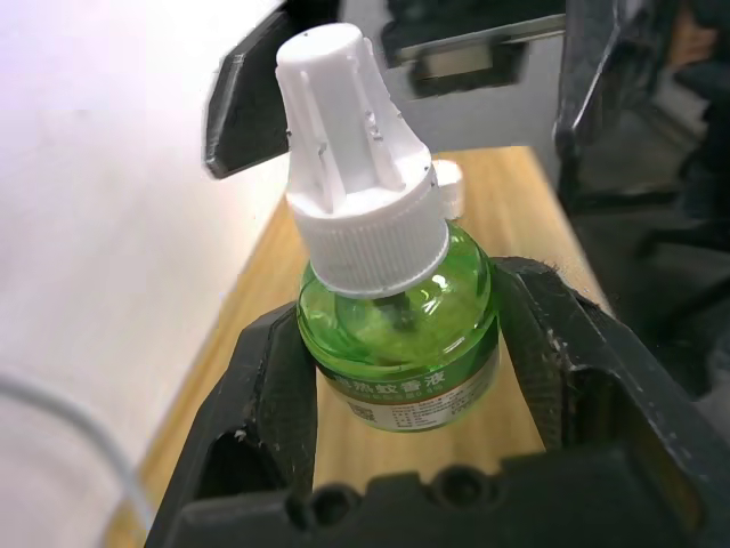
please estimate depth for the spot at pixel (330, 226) approximately 7.1 cm
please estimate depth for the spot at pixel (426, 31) approximately 12.1 cm
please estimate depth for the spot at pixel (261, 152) approximately 11.6 cm
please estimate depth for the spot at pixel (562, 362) approximately 6.5 cm
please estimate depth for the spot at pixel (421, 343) approximately 8.2 cm
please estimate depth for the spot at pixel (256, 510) approximately 6.2 cm
